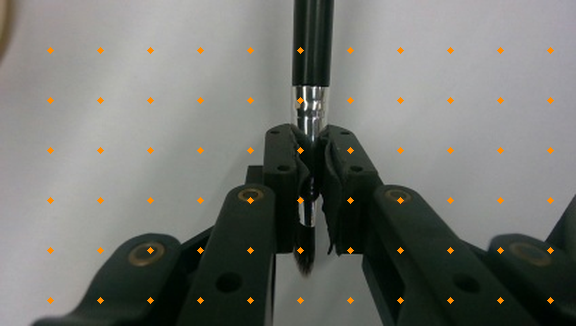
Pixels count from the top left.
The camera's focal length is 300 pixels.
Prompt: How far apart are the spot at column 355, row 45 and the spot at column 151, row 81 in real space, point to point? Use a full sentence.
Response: The actual distance between the spot at column 355, row 45 and the spot at column 151, row 81 is close to 8.5cm.

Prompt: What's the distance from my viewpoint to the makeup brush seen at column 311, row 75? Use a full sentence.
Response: The estimated depth of the makeup brush seen at column 311, row 75 from the camera is 9.2cm.

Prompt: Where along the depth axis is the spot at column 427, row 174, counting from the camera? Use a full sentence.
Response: The camera's distance to the spot at column 427, row 174 comes out to 11.8cm.

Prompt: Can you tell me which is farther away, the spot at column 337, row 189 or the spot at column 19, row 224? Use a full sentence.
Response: Checking the spot at column 337, row 189 against the spot at column 19, row 224, the farther from the camera turns out to be the spot at column 19, row 224.

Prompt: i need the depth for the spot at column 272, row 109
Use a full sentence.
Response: The photo places the spot at column 272, row 109 at a depth of 12.0cm.

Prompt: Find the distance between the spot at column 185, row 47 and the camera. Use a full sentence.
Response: The spot at column 185, row 47 sits 12.1cm from the camera.

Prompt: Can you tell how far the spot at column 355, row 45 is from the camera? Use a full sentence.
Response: The spot at column 355, row 45 is at a depth of 11.8cm.

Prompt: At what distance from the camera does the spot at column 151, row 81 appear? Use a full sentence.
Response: The z-distance from the camera to the spot at column 151, row 81 is 12.2cm.

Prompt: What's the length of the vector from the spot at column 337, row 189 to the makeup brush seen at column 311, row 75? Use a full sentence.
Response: The actual distance between the spot at column 337, row 189 and the makeup brush seen at column 311, row 75 is close to 3.7cm.

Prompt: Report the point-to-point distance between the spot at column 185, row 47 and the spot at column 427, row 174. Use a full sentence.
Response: The estimated distance from the spot at column 427, row 174 to the spot at column 185, row 47 is 11.1cm.

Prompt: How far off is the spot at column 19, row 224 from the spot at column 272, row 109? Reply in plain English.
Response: Straight-line distance, the spot at column 272, row 109 to the spot at column 19, row 224: 12.0cm.

